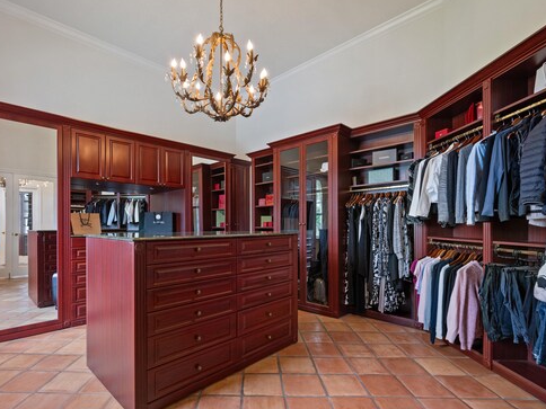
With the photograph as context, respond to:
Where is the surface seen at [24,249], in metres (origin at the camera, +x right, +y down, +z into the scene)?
(-2.51, 0.46, 2.63)

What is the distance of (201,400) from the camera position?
168 cm

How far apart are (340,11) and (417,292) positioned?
3.03 meters

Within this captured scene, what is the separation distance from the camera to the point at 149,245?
156 centimetres

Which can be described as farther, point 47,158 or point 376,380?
point 47,158

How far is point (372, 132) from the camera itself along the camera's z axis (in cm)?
350

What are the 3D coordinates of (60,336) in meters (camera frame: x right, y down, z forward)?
(-2.08, 1.29, 2.55)

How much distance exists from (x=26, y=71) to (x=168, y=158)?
5.70 ft

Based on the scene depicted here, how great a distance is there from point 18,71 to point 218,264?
3.12m

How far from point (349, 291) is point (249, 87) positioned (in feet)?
8.30

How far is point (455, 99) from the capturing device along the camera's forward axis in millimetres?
2669

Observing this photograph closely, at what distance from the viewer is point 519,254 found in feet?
7.28

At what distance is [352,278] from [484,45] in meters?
2.54

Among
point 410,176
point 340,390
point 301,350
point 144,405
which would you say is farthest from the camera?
point 410,176

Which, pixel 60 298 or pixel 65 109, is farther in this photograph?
pixel 65 109

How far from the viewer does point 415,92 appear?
3462mm

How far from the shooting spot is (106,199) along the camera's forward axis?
3.49m

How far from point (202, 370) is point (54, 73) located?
359cm

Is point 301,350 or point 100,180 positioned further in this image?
point 100,180

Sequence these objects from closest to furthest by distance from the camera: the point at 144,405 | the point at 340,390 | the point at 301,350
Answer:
the point at 144,405 < the point at 340,390 < the point at 301,350

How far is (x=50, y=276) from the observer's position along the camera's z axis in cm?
275

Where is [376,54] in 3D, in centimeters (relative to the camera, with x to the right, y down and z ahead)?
(123, -182, 376)

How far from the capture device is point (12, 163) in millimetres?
2555
